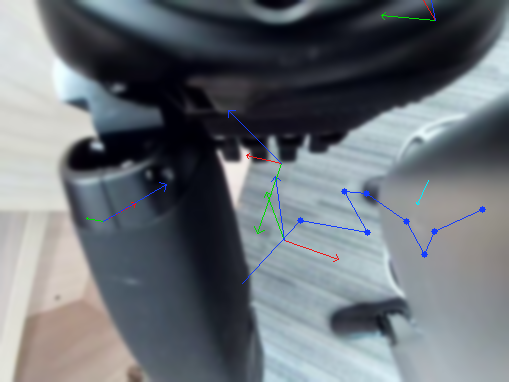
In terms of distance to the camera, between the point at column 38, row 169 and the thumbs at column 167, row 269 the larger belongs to the point at column 38, row 169.
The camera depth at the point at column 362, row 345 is 55.3 centimetres.
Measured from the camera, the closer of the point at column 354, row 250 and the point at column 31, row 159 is the point at column 31, row 159.
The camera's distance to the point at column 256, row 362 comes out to 10.2 centimetres.
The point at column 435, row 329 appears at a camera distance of 11.9 centimetres.
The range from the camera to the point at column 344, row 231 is 57.4 centimetres.
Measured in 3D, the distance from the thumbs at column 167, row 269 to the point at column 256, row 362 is 7.3 centimetres.
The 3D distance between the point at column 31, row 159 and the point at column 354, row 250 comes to 57.6 centimetres.
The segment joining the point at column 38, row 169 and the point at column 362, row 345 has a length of 66.2 centimetres.
